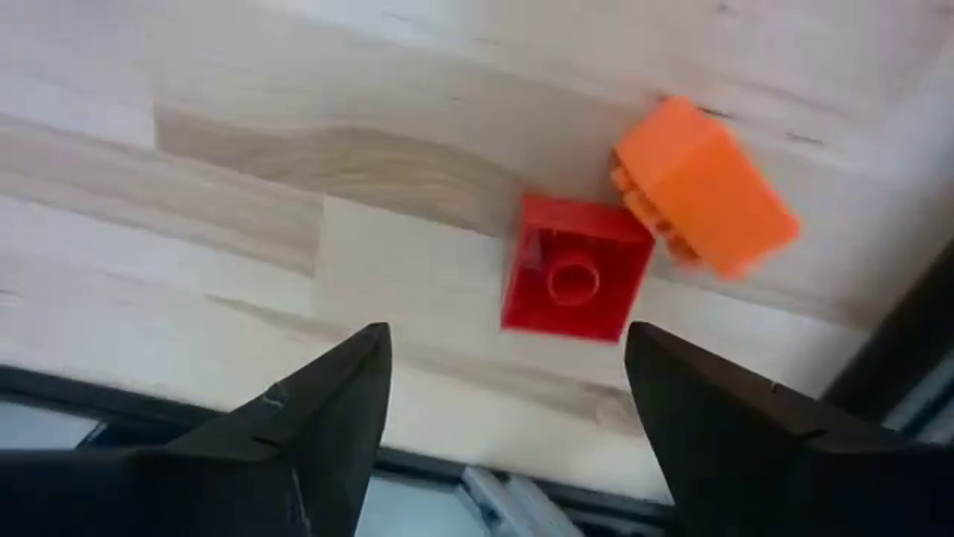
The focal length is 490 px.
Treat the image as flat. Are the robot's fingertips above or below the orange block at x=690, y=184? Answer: Below
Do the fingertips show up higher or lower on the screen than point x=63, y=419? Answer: Higher
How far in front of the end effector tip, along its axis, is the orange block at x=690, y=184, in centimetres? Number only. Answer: 0.5
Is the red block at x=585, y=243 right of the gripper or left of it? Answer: right
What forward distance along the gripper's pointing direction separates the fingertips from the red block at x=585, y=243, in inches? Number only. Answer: 0.8
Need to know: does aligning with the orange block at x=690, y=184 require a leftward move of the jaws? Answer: Nope
